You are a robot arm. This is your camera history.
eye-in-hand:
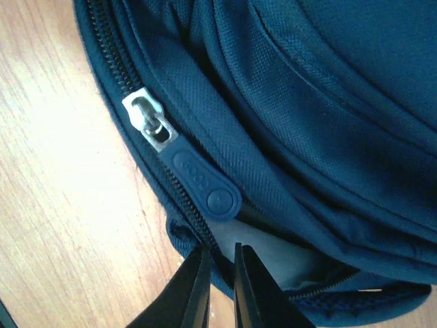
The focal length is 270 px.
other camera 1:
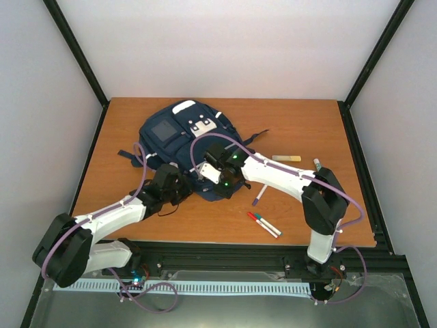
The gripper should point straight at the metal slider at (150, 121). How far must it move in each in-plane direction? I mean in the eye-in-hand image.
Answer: Left by 23 mm / up by 47 mm.
